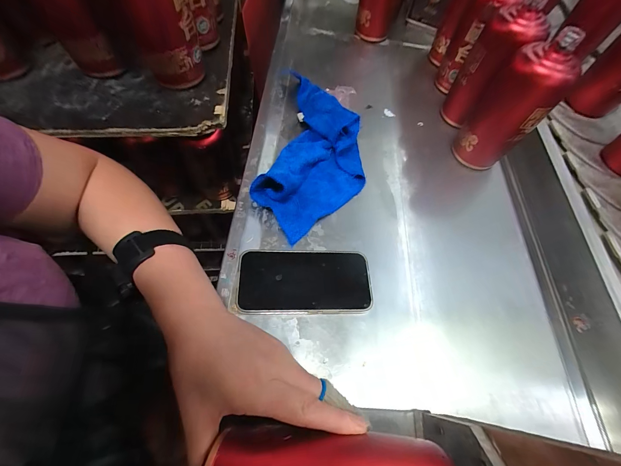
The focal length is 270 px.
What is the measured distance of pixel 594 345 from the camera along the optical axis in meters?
0.343

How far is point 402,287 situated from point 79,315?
32.0cm

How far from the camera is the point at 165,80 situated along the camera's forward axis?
399 millimetres

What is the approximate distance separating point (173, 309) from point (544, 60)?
49.5cm

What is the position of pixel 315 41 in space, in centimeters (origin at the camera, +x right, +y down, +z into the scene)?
(1.0, -39.7, 56.9)

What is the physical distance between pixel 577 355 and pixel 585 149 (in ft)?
1.125

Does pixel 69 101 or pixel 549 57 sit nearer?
pixel 549 57

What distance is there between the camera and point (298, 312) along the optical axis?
1.015ft

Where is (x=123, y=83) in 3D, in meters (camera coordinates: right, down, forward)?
(-0.275, -0.220, 0.404)

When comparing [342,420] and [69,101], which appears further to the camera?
[69,101]

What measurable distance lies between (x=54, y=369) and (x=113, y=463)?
12.2 cm

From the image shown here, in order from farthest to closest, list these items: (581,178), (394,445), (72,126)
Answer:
(581,178) → (72,126) → (394,445)

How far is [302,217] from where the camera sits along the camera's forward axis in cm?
37.4

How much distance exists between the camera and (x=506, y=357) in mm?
447

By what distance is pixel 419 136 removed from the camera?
0.490 meters

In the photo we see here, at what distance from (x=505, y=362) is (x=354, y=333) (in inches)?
12.14

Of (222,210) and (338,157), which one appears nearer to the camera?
(338,157)

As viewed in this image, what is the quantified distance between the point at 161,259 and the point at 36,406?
123 millimetres

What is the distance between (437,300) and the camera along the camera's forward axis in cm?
51.3

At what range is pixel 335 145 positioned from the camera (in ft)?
1.414

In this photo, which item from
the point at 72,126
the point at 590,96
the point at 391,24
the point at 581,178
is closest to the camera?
the point at 72,126

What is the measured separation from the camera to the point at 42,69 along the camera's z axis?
0.404 meters

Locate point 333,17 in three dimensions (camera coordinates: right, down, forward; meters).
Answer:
(0.053, -0.499, 0.635)
